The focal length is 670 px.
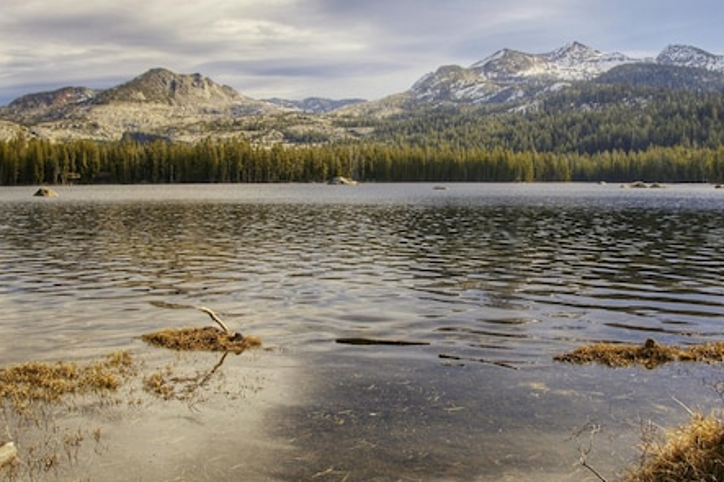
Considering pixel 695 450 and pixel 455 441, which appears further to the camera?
pixel 455 441

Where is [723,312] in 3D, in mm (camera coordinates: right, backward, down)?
(14984, -27060, 2991)

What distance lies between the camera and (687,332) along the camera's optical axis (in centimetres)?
2346

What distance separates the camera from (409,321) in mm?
25832

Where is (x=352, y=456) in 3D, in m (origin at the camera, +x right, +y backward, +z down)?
(-0.17, -12.34, 3.98)

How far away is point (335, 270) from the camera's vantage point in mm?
40355

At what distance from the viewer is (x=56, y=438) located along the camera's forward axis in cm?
1340

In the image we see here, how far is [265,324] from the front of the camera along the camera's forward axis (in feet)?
83.9

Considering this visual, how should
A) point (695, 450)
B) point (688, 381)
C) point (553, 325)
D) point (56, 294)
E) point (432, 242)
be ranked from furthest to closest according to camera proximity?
point (432, 242)
point (56, 294)
point (553, 325)
point (688, 381)
point (695, 450)

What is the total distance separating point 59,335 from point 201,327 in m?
4.79

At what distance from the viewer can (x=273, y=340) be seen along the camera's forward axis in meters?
22.7

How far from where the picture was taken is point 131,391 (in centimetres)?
1662

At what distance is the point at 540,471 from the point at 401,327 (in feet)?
43.3

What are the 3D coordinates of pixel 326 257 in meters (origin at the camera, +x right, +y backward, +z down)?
(-2.47, -46.84, 1.16)

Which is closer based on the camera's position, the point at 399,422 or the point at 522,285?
the point at 399,422

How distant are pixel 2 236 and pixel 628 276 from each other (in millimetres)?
54412

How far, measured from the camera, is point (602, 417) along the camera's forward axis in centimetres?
1433

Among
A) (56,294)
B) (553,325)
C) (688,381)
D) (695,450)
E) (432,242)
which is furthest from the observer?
(432,242)

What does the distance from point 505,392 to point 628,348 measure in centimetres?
570

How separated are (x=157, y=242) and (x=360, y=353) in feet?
132

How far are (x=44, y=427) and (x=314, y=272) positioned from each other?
26.0 metres

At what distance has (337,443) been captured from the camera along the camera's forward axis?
13.0 meters

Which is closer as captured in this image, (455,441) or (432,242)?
(455,441)
